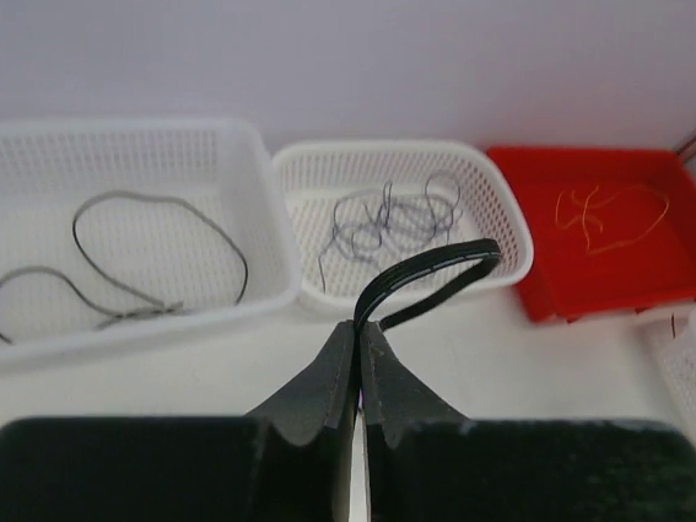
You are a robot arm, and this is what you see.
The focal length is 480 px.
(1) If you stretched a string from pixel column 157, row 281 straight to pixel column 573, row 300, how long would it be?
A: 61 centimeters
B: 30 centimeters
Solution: A: 61 centimeters
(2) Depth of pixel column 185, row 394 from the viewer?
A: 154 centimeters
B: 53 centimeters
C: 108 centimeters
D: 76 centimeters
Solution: B: 53 centimeters
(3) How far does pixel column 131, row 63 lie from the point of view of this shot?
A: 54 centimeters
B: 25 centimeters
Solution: A: 54 centimeters
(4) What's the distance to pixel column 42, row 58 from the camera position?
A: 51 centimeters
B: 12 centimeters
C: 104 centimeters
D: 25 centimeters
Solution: A: 51 centimeters
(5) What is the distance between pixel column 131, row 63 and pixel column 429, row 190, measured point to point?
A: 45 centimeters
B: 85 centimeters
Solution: A: 45 centimeters
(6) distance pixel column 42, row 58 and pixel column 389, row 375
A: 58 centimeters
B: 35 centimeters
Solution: A: 58 centimeters
